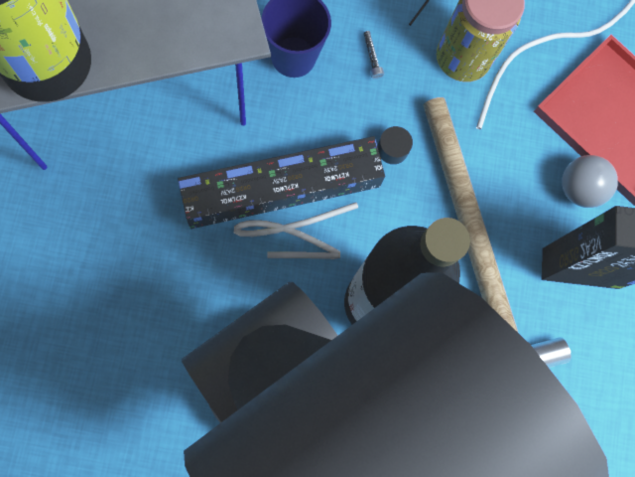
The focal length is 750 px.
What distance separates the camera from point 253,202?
2.493ft

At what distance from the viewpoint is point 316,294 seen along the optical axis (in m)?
0.785

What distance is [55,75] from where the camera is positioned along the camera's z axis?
59.2 centimetres

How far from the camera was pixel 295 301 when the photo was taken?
58.1cm

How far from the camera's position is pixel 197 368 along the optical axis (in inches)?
22.30

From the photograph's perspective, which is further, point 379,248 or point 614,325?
point 614,325

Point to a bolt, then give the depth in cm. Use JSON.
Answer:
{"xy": [376, 69], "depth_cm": 83.0}

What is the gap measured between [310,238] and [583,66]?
0.371 meters

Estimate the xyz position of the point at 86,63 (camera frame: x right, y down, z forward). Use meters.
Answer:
(-0.193, -0.147, 0.627)

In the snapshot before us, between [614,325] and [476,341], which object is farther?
[614,325]

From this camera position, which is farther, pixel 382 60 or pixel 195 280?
pixel 382 60

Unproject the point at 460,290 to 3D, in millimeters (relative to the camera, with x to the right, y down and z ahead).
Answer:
(48, 17, 248)

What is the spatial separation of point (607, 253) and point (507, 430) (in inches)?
19.18

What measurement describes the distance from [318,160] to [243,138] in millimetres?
97

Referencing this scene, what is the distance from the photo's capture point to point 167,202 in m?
0.796

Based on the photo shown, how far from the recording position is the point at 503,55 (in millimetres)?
862

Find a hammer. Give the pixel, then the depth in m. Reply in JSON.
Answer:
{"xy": [476, 227], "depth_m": 0.787}

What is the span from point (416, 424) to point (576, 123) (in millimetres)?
702

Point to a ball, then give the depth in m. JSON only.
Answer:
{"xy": [589, 181], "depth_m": 0.777}

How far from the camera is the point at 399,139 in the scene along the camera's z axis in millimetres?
804

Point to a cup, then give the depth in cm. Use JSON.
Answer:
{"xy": [296, 34], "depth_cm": 83.9}
